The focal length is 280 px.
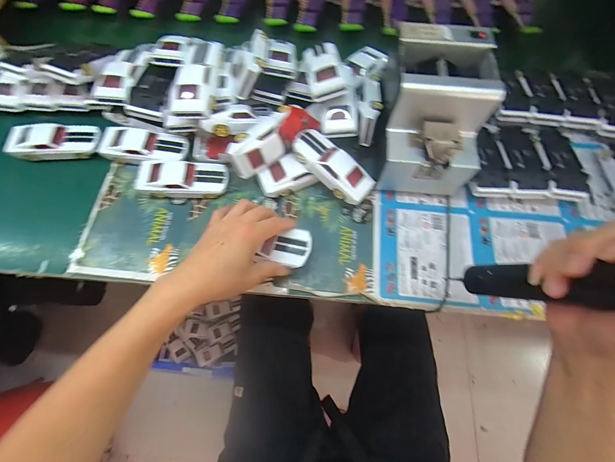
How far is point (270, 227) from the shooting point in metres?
0.328

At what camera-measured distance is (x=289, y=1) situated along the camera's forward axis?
59.0 cm

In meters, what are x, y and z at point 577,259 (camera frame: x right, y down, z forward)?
(0.196, 0.021, 0.203)

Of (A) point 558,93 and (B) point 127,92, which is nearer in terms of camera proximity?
(B) point 127,92

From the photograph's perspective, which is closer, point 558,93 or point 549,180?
point 549,180

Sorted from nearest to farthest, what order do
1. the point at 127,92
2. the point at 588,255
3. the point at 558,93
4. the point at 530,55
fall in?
1. the point at 588,255
2. the point at 127,92
3. the point at 558,93
4. the point at 530,55

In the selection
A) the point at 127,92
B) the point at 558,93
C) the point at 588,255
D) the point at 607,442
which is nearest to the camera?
the point at 588,255

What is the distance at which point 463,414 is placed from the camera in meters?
0.995

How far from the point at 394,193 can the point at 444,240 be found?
10.3 cm

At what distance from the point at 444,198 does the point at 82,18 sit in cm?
84.1

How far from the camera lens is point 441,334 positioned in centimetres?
108.5

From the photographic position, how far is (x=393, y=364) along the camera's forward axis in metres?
0.510

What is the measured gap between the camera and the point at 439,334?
1087mm

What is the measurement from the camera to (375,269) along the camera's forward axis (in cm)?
40.0

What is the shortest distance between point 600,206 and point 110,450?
4.750 ft

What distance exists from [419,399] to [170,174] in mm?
560

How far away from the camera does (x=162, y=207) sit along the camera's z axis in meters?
0.433

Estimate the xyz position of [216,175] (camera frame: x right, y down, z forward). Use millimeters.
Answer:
(-140, -84, 427)

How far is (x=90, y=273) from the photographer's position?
1.298 feet

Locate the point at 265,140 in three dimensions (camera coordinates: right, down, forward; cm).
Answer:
(-5.9, -12.5, 38.9)

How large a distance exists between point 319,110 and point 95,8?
0.539 m

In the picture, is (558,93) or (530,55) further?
(530,55)

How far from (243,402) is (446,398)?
88.8cm
